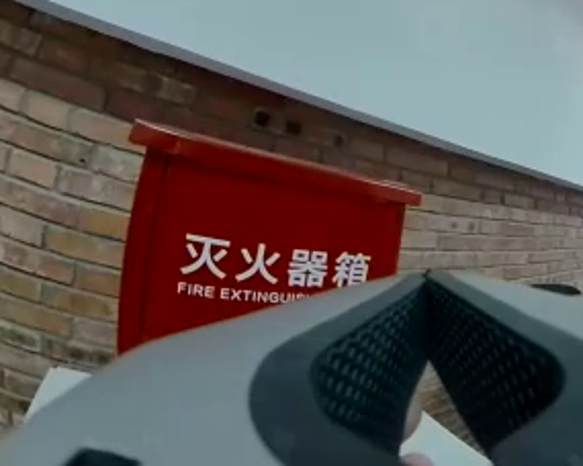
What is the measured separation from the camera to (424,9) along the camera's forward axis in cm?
59.2

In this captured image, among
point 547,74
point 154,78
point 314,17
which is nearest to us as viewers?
point 314,17

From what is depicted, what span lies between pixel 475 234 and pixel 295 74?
802mm

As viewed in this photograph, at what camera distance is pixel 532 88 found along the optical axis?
0.76m

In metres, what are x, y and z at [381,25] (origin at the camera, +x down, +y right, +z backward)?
(-0.467, 0.175, -0.579)

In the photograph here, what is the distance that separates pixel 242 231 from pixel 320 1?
503mm

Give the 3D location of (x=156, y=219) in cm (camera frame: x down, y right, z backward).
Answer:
(-0.8, -14.0, -34.6)

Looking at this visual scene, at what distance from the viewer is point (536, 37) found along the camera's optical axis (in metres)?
0.72

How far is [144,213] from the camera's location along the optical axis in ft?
1.12

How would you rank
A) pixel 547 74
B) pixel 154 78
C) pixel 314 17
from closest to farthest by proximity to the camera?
1. pixel 314 17
2. pixel 154 78
3. pixel 547 74

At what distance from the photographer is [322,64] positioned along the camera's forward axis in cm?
56.9

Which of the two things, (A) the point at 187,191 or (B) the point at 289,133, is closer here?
(A) the point at 187,191

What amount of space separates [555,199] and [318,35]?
51.38 inches

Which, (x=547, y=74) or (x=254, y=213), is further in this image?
(x=547, y=74)

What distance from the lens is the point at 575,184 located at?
941 millimetres

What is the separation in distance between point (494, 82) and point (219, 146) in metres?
0.82

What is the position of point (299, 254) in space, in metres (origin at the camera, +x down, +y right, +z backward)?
(0.025, 0.009, -0.390)

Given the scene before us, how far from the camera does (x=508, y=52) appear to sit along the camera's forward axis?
0.69m

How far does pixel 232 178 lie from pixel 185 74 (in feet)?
1.40

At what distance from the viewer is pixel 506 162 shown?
0.78 metres

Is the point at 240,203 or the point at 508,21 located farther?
the point at 508,21

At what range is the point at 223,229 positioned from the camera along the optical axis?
1.195 feet

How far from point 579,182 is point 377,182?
122.4cm
